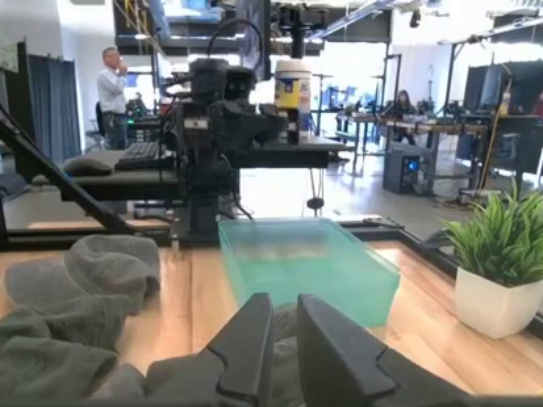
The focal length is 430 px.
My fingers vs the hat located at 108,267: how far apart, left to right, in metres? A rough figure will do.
0.17 metres to the left
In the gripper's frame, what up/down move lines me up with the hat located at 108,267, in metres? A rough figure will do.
0.14 metres down
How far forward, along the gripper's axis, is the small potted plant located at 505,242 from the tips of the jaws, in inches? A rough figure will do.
about 13 inches
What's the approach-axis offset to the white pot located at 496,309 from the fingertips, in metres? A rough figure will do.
about 0.31 metres
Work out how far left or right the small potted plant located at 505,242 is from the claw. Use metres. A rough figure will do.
0.26 metres to the right
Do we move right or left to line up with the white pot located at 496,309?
right
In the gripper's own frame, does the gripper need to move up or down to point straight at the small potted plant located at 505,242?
down
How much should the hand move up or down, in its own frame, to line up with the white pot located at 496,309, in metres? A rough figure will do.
0.18 metres down
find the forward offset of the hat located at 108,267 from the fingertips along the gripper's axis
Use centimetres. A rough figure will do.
about 35 centimetres
